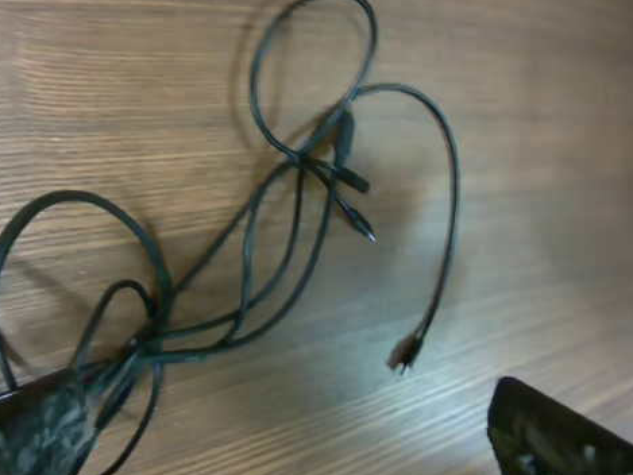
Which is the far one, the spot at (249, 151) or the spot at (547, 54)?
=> spot at (547, 54)
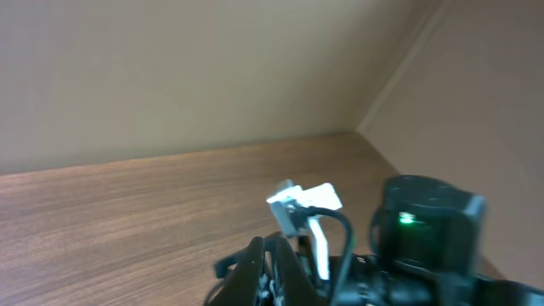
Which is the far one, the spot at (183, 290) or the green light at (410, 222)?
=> spot at (183, 290)
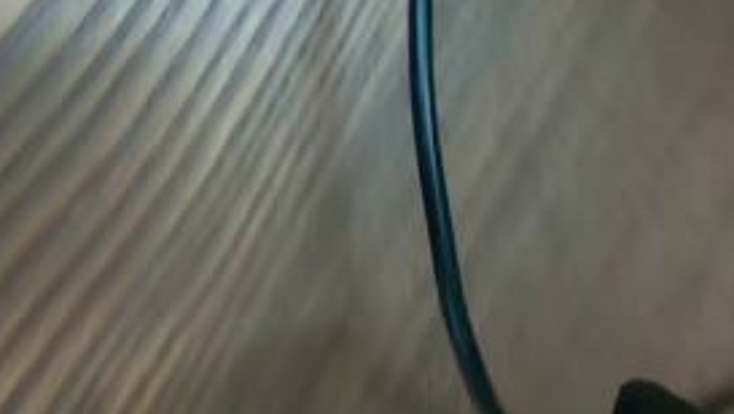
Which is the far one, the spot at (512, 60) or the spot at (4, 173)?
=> spot at (512, 60)
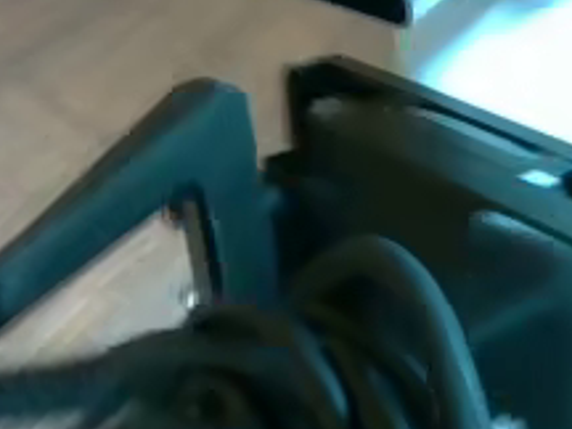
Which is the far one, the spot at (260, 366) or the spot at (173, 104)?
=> spot at (173, 104)
